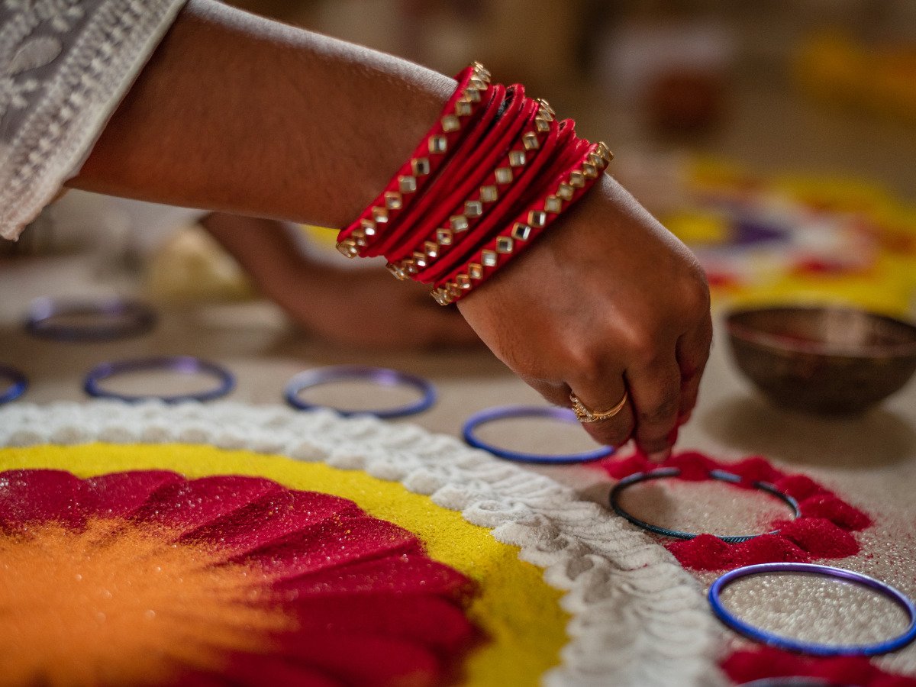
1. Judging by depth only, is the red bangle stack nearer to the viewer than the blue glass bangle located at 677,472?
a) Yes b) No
a
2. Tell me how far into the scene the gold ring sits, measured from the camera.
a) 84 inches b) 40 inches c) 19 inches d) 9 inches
c
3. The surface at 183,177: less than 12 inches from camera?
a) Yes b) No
b
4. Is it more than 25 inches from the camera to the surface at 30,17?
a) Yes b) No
b
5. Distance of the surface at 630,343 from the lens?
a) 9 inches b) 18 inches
b
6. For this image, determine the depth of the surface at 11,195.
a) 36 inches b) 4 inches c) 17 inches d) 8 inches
c
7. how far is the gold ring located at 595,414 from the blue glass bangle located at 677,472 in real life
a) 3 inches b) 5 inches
a
